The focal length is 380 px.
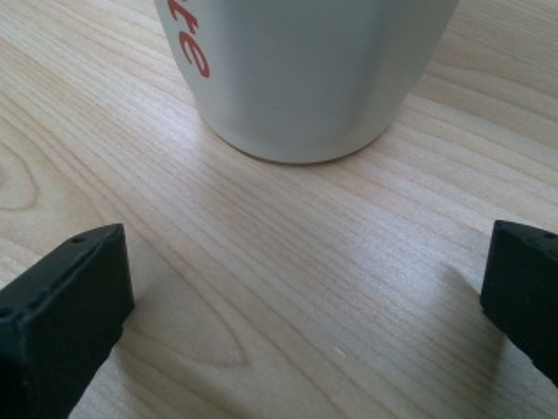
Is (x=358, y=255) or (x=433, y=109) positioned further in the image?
(x=433, y=109)

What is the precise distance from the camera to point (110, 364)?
9.0 cm

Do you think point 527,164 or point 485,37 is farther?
point 485,37

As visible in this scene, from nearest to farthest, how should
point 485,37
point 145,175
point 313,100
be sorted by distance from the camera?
point 313,100
point 145,175
point 485,37

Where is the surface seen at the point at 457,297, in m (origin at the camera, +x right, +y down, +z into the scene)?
(0.047, 0.023, 0.099)

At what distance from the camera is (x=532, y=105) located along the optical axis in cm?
13.0

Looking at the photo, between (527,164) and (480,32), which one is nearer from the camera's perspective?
(527,164)

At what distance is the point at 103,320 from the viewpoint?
0.228ft

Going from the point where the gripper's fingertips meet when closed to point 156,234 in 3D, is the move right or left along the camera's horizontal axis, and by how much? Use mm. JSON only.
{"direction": "left", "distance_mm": 42}

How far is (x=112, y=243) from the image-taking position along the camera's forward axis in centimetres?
7.3

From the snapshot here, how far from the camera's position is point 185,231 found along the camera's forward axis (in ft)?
0.351

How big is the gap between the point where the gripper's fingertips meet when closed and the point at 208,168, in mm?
35

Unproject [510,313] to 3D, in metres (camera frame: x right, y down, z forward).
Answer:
(0.047, 0.021, 0.077)

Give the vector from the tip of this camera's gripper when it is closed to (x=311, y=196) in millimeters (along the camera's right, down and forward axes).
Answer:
(2, -10, 0)

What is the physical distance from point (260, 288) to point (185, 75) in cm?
5.9

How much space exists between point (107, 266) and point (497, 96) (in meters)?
0.134

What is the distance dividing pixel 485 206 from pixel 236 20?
8.7 cm

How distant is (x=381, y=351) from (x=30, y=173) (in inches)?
4.47

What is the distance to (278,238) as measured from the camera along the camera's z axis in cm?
10.7

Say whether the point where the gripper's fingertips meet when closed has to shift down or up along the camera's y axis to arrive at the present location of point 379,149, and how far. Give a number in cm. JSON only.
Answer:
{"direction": "up", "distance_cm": 2.6}

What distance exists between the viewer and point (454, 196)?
113 millimetres

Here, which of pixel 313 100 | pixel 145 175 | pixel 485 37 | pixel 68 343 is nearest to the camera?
pixel 68 343

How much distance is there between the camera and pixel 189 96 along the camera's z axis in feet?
0.426

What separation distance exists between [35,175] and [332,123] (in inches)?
3.57

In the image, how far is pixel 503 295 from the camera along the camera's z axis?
0.079 meters

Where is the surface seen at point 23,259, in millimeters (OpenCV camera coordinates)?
(-70, 14, 102)

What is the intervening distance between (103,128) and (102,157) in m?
0.012
